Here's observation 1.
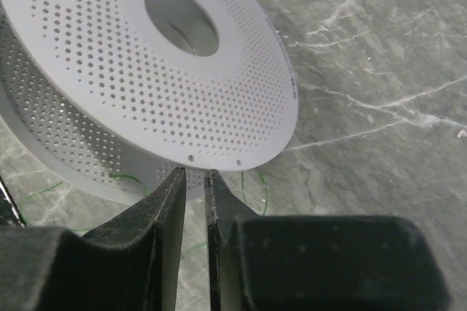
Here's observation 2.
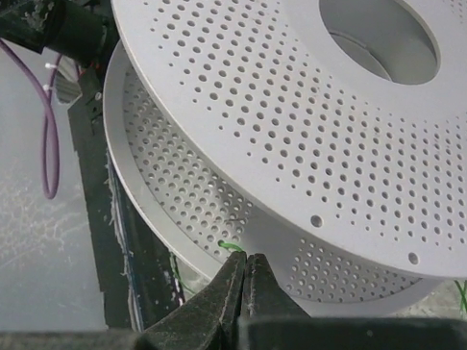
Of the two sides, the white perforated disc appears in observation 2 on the right.
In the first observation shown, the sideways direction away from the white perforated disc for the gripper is right.
